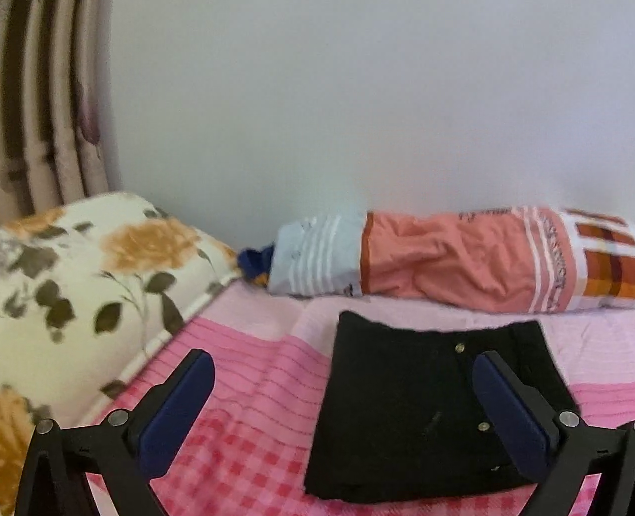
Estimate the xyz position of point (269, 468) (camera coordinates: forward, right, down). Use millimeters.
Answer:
(240, -50, 199)

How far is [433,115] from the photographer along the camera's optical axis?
1.536ft

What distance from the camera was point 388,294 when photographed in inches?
18.72

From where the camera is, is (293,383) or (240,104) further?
(240,104)

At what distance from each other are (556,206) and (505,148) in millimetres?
156

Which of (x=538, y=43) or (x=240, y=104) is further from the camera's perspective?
(x=240, y=104)

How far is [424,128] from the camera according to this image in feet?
1.588

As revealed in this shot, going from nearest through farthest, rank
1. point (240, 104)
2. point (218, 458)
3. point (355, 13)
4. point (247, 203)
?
1. point (218, 458)
2. point (355, 13)
3. point (240, 104)
4. point (247, 203)

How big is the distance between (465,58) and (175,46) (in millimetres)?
614

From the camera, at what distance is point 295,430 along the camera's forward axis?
0.281m

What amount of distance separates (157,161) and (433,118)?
64.1 cm

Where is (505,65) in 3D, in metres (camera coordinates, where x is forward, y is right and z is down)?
(0.381, 0.319, -0.340)

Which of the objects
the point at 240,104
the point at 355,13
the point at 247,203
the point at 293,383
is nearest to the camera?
the point at 293,383

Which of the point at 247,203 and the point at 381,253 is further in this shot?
the point at 247,203

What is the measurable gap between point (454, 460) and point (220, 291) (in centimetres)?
41.3

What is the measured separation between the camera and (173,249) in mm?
467

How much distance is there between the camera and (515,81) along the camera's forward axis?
0.389 metres

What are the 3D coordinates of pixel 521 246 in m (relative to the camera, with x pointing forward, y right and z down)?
(0.403, 0.317, -0.019)

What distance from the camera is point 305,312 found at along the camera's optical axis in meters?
0.431

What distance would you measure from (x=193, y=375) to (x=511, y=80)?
59.5cm

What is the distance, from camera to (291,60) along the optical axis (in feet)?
1.620

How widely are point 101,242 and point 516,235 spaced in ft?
2.236

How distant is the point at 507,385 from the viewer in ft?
0.250
